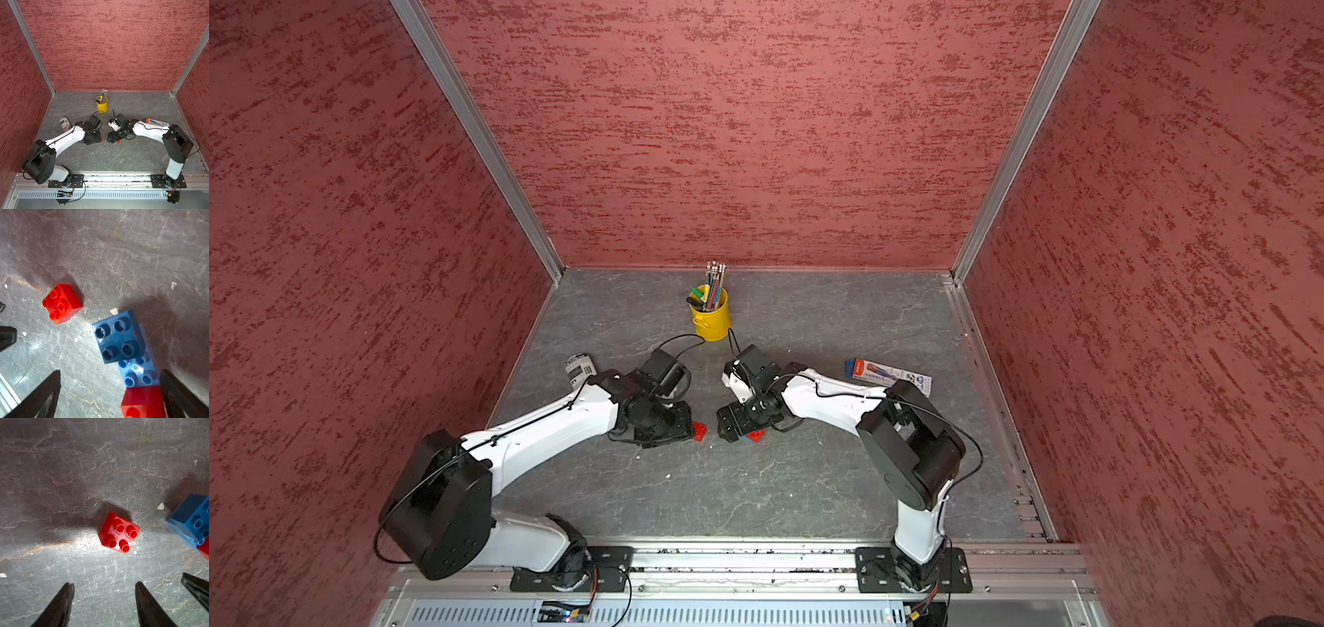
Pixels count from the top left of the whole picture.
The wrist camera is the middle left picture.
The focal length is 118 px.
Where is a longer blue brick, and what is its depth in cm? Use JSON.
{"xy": [140, 372], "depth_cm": 9.8}
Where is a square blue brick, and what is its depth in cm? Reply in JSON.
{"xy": [116, 337], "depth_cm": 8.5}
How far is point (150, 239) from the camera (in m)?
0.10
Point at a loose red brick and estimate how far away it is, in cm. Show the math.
Pixel: (62, 303)
Opposite edges: (48, 311), (76, 294)
Size in pixels = √((76 - 48)² + (311 - 294)²) = 33 px
Actual size ≈ 3.5 cm
Depth = focal length · actual size / size in pixels = 118 · 3.5 / 33 = 12.5 cm
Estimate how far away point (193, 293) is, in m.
0.10
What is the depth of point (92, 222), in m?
0.12
